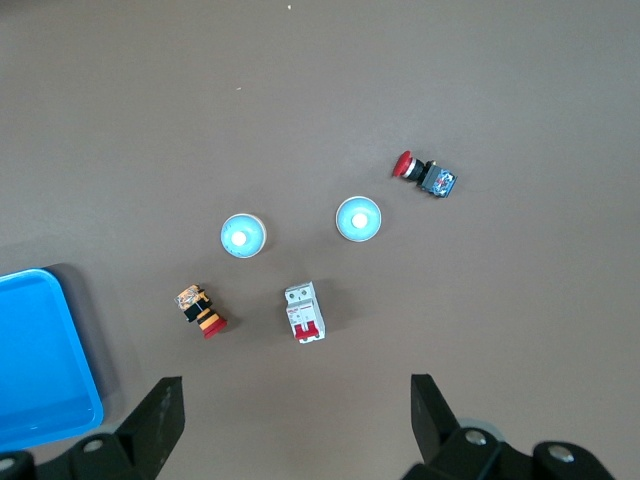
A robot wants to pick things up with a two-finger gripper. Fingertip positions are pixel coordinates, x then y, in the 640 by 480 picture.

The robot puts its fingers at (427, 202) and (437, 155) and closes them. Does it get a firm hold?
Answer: Yes

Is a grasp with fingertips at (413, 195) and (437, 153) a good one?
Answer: Yes

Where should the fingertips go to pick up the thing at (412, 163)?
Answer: [[413, 192], [433, 154]]

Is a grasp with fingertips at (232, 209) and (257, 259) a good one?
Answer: Yes

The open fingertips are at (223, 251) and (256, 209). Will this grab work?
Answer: Yes

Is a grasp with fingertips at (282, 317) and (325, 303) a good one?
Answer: Yes

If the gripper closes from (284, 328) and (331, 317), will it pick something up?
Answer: Yes

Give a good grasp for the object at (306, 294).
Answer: [[284, 314], [323, 303]]

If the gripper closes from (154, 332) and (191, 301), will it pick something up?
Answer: No

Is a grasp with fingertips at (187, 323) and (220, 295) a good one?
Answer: Yes

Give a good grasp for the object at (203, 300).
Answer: [[184, 321], [217, 287]]

